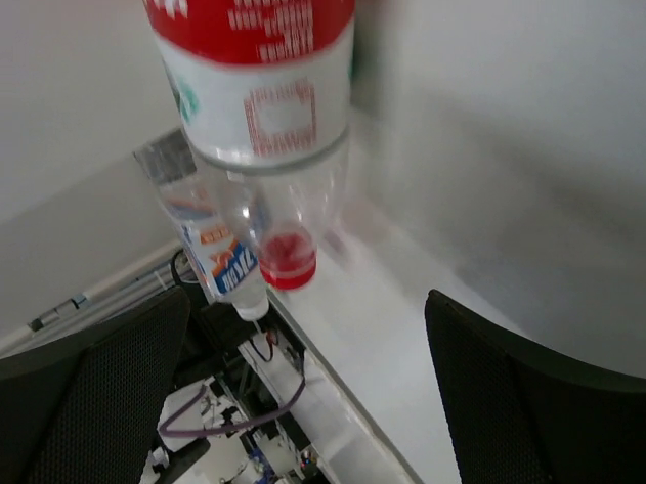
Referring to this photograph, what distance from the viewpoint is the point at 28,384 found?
0.068m

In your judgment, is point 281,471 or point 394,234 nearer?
point 394,234

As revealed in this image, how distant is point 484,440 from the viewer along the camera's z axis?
9.2cm

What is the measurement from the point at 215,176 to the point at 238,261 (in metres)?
0.170

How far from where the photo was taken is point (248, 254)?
31.2cm

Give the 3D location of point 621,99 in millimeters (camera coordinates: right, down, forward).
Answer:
(62, -30, 83)

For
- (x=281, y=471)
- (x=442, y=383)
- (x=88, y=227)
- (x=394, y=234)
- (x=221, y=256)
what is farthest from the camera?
(x=281, y=471)

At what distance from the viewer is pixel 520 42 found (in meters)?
0.094

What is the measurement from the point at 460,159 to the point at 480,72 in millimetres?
28

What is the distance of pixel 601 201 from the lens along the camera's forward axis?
97 millimetres

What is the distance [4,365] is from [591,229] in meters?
0.135

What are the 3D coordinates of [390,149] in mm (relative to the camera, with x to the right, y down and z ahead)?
(26, -35, 153)

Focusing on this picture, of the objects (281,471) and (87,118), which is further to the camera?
(281,471)

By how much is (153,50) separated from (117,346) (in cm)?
10.7

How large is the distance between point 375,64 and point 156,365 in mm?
120

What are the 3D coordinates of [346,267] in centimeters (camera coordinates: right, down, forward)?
(1.4, 1.5, 23.9)

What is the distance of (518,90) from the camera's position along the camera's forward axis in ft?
0.329

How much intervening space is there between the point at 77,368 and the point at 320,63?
0.099 meters

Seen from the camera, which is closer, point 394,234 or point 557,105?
point 557,105

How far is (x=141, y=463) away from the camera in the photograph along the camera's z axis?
110 millimetres

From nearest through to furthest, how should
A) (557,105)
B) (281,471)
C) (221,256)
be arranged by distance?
(557,105), (221,256), (281,471)

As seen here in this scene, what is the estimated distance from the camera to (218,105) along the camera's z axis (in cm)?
11.9

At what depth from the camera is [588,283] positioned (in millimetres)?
111
